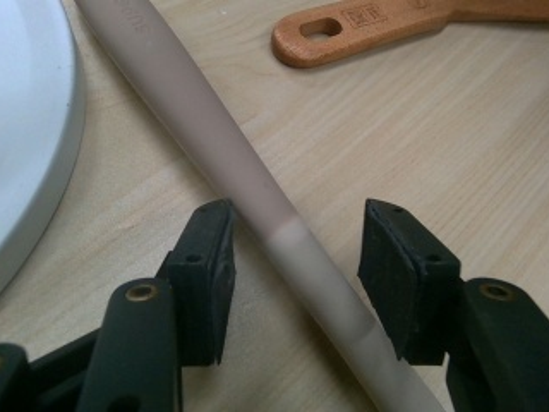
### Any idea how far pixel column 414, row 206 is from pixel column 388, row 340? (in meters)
They're about 0.064 meters apart.

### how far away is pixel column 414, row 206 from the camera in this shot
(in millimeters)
It's 136 millimeters away.

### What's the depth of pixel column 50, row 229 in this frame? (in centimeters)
10.4 centimeters or so.

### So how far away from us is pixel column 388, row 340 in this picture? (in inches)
3.4 inches, roughly.

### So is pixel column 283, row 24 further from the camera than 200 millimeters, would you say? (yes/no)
no

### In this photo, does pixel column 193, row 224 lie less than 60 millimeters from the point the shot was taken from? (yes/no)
no

